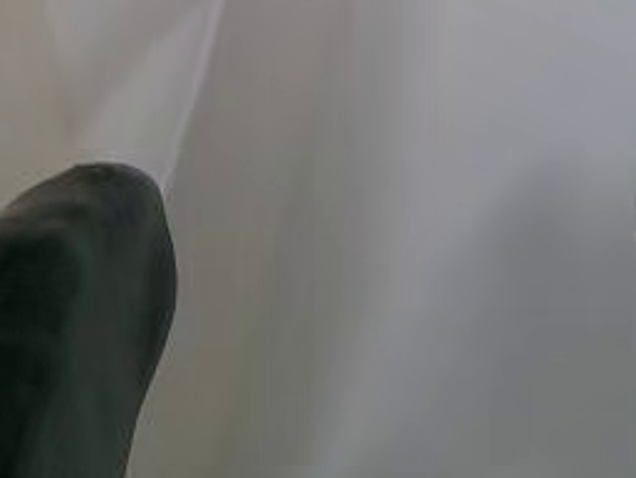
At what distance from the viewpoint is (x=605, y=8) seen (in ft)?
0.452

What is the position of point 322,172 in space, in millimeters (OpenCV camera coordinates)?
(1, -10, 150)

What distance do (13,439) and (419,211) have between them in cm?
8.6

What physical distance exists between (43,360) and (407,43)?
0.097 metres

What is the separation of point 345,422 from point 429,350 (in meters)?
0.015

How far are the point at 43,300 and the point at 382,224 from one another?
78 millimetres

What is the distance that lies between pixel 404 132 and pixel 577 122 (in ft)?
0.081

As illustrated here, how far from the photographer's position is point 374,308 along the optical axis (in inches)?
5.65

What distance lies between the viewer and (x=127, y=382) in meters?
0.085

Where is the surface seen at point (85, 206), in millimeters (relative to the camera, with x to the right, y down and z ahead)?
(-19, -3, 83)

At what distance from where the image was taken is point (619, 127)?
0.445ft

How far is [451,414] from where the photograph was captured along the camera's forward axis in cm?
13.5

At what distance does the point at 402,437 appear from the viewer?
137mm

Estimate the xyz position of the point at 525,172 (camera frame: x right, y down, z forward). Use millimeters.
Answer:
(28, -9, 138)

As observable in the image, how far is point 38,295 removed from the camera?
72mm

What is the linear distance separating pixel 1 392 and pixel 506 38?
0.317 ft

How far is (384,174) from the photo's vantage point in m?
0.145

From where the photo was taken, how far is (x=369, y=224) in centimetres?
14.6
